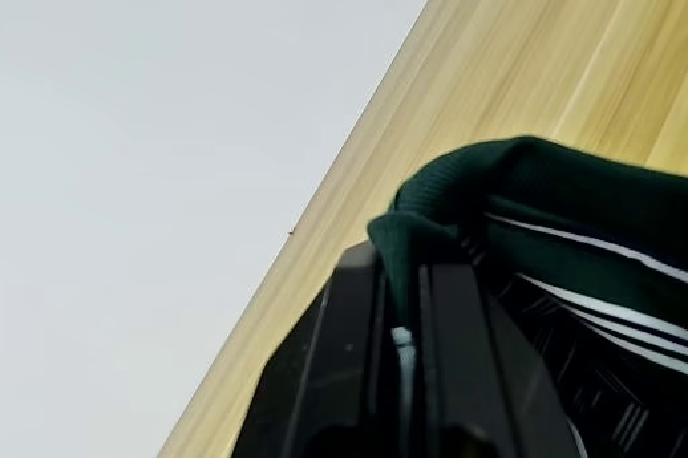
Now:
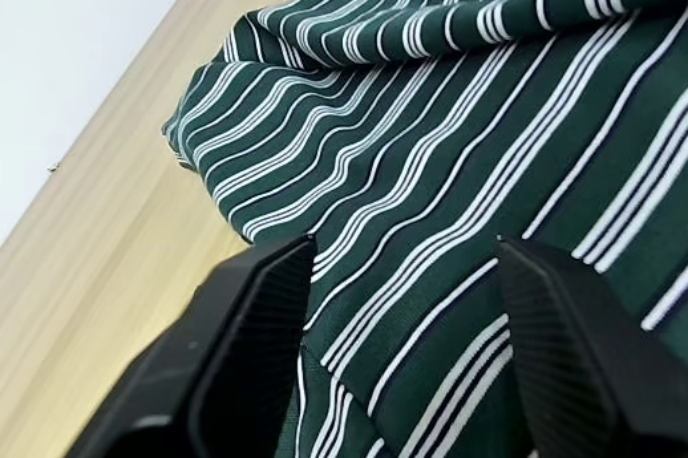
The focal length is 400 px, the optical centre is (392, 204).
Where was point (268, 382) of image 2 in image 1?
on the gripper
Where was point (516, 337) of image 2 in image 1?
on the gripper
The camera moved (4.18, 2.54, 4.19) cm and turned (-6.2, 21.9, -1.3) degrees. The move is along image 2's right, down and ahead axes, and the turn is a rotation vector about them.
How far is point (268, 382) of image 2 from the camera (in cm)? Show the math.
In image 1: it moves with the camera, so can't triangulate
Depth ≈ 7.2 cm
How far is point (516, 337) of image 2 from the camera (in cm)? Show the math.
In image 1: it moves with the camera, so can't triangulate
Depth ≈ 8.4 cm
